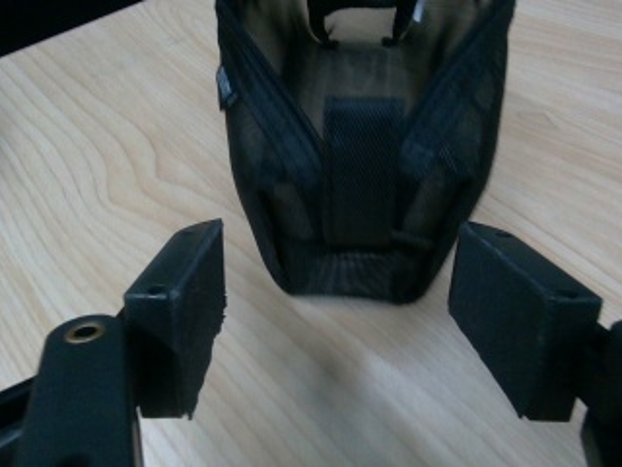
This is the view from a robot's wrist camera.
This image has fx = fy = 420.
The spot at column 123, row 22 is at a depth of 323 mm.
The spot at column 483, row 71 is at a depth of 119 mm.
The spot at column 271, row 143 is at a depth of 120 mm.
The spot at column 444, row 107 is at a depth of 117 mm.
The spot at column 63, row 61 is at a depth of 288 mm.
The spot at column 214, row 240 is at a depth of 92 mm.
